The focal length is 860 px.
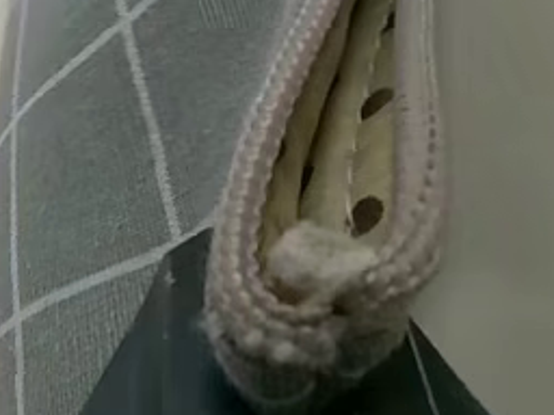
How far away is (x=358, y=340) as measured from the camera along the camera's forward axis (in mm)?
65

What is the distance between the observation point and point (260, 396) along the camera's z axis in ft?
0.209

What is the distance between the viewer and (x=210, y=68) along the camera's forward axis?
0.410 feet

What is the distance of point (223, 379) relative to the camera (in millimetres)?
65

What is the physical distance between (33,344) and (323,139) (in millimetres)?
70

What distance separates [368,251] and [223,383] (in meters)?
0.015

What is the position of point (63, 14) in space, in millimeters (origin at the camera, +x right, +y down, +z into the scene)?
(-41, -38, 163)

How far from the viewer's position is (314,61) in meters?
0.086

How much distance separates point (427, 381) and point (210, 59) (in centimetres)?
7.0

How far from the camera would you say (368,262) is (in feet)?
0.209

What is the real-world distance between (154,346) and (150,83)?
0.243 ft

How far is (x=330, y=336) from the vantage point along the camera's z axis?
63 millimetres

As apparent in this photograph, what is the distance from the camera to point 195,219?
0.111 m

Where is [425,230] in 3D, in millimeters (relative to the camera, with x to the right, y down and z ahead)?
(11, 2, 68)

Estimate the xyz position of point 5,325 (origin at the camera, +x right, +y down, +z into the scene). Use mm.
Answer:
(-45, 20, 138)

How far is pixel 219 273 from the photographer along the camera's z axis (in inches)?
2.59

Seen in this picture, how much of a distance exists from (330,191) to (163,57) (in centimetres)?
6.6
